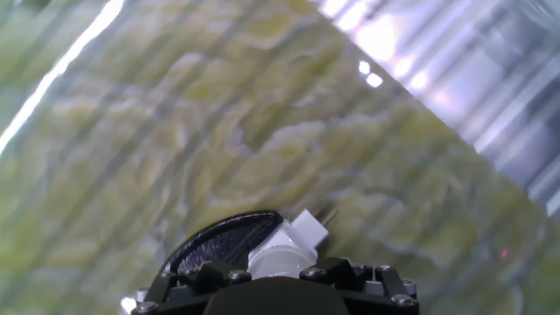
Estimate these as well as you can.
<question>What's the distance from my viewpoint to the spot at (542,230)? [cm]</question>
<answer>31.9</answer>
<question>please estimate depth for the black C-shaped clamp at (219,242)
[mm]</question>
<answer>315</answer>
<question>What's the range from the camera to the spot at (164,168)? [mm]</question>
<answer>343</answer>
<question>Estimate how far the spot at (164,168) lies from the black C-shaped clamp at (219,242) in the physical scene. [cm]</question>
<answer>8.3</answer>
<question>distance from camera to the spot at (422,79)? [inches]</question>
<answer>12.8</answer>
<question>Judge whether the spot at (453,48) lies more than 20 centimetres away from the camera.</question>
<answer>Yes.</answer>
